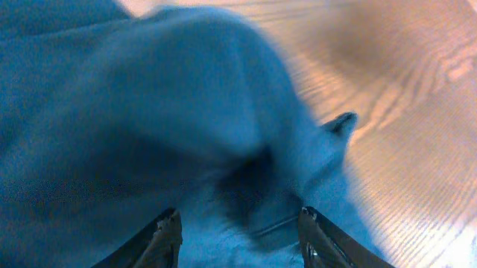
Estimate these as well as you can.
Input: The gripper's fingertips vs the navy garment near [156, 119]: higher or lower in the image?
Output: lower
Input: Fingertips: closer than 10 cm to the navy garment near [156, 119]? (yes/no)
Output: no
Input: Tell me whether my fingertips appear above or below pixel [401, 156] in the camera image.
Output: below
